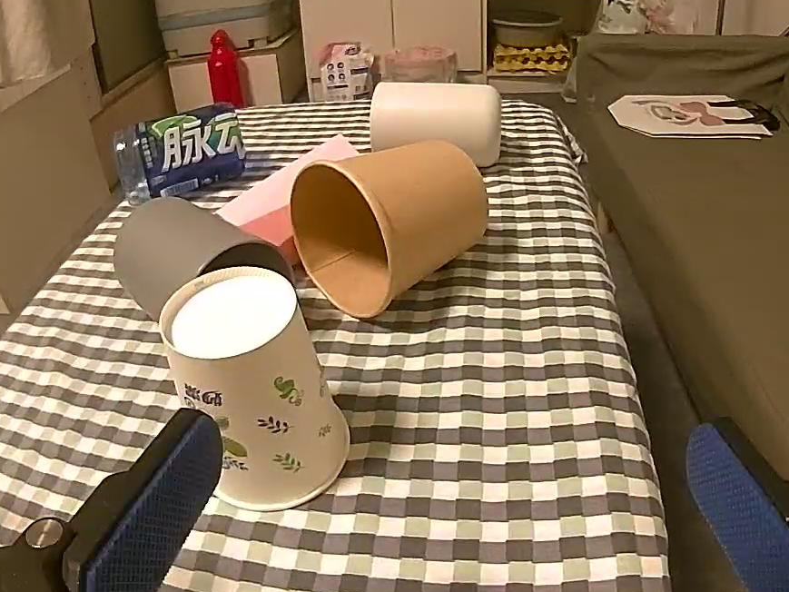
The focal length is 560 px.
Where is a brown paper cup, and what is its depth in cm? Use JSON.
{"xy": [344, 220], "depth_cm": 34.0}
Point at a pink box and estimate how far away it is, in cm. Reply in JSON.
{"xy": [263, 212], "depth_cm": 31.5}
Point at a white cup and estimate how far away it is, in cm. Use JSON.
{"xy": [232, 330], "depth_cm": 18.0}
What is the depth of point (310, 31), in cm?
197.3
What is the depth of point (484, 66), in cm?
206.6
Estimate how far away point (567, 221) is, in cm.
38.5
